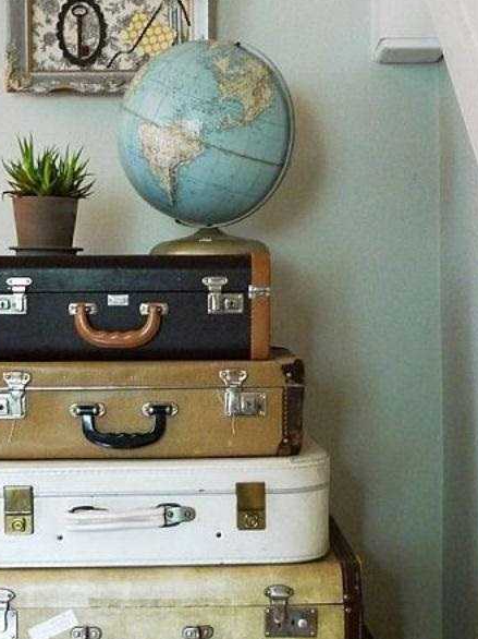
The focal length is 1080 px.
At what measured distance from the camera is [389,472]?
2257 millimetres

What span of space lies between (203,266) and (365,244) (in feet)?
1.80

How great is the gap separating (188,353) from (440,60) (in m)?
0.86

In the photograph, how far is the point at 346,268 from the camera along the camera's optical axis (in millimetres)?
2255

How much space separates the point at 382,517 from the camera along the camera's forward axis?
226 centimetres

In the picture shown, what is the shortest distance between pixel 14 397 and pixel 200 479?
33 cm

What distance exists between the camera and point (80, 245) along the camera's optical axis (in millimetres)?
2242

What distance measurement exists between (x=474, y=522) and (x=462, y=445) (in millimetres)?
162

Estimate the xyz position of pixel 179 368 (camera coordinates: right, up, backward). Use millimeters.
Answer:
(-98, -80, -1770)

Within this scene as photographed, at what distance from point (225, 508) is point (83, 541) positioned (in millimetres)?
233

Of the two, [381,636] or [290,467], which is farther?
[381,636]

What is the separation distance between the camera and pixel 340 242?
225cm

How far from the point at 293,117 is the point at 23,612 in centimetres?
97

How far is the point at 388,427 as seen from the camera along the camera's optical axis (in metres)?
2.26

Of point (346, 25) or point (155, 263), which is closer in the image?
point (155, 263)

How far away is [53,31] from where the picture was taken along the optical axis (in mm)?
2188

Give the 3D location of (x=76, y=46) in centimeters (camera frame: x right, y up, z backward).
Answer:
(-33, 55, -219)

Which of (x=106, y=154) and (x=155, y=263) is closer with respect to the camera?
(x=155, y=263)

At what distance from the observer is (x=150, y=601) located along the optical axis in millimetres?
1683

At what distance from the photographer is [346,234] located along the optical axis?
225 centimetres

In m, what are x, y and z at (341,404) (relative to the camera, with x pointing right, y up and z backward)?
(0.21, -0.18, -2.26)
